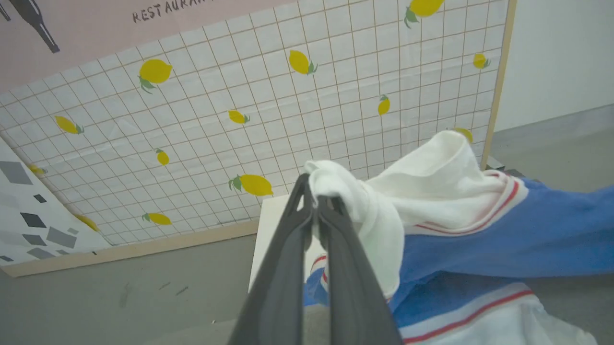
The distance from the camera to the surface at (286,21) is 47.3 cm.
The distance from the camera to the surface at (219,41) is 48.3 cm.
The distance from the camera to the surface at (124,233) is 77.0 cm.
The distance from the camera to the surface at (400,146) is 64.8 cm.
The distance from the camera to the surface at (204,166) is 64.4 cm.
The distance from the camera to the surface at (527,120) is 82.8 cm.
